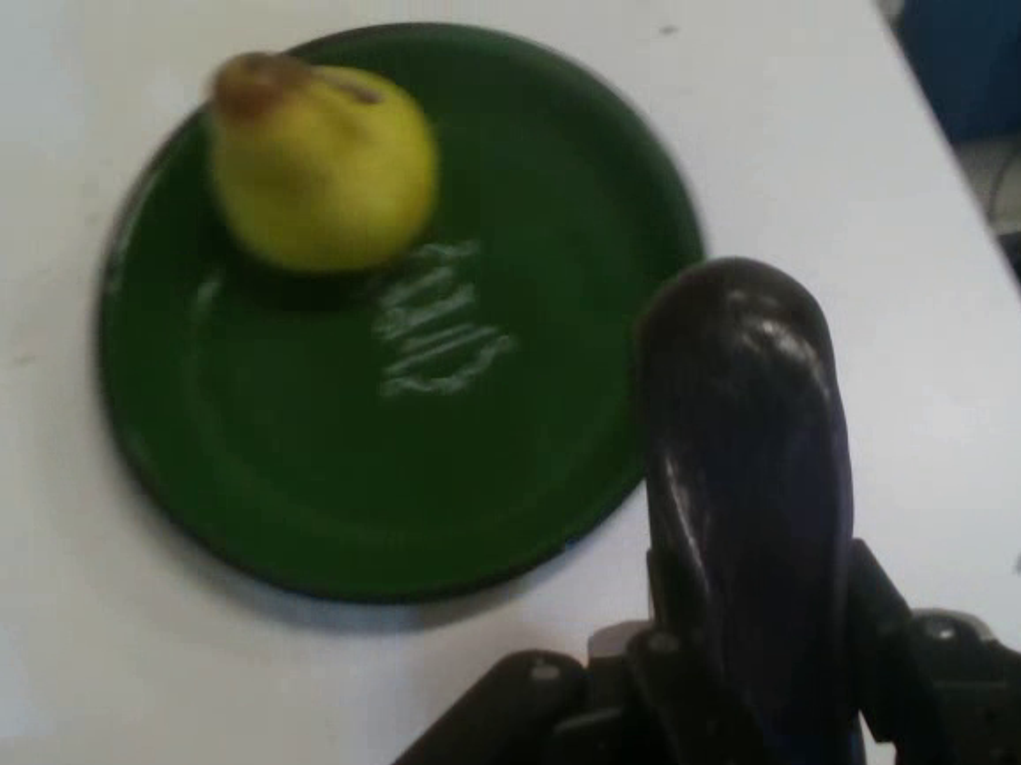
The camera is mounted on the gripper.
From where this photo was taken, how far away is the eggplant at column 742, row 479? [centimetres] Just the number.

16.1

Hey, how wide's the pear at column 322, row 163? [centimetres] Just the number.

8.0

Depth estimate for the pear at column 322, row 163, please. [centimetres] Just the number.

36.4

